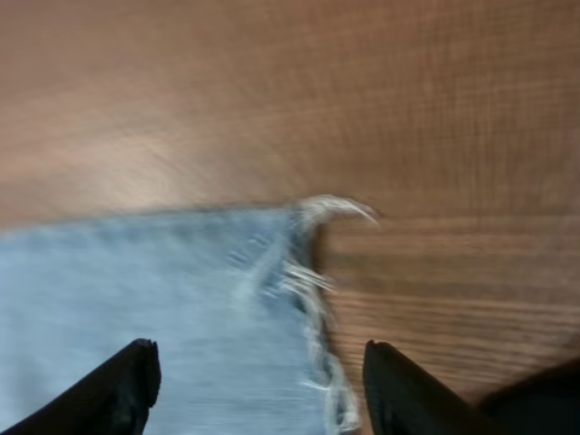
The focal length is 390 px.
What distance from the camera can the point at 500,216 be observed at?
0.416 feet

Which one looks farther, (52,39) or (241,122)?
(52,39)

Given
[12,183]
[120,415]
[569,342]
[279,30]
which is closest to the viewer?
[120,415]

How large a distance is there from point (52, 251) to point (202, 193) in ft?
0.294

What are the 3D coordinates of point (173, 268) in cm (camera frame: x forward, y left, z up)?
(16.4, 5.0, -2.2)

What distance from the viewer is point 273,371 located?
15.3cm

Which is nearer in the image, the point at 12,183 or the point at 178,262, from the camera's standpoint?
the point at 178,262

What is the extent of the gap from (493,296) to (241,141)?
0.102 m

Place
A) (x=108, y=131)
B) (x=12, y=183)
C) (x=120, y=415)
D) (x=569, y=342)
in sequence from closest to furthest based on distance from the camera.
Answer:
(x=120, y=415) → (x=569, y=342) → (x=108, y=131) → (x=12, y=183)

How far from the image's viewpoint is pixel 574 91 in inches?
4.71

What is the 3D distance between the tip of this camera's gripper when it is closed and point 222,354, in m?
0.071

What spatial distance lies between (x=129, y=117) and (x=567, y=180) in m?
0.162

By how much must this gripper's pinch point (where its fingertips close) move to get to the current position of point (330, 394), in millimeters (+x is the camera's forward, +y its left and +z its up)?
(52, -22, -31)

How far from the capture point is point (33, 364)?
193 mm

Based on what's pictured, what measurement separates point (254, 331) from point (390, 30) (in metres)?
0.120

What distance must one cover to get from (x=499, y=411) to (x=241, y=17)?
0.535 ft

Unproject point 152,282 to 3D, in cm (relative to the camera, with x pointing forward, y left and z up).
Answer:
(16.8, 6.0, -2.8)

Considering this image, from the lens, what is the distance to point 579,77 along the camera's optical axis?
0.119m

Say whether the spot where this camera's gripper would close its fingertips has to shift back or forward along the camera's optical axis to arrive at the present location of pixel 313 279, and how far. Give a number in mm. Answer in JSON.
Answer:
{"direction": "forward", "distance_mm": 51}

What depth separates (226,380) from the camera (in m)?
0.159

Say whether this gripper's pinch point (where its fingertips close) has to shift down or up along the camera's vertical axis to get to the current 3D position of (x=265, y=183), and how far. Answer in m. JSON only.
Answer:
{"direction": "up", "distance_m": 0.048}

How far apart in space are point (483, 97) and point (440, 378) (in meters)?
0.093

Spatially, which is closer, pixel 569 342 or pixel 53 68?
pixel 569 342

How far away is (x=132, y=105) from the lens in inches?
6.51

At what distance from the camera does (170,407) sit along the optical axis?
0.168 metres

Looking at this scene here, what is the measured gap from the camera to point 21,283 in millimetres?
192

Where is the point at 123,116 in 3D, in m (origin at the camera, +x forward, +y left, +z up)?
(0.167, 0.073, 0.044)
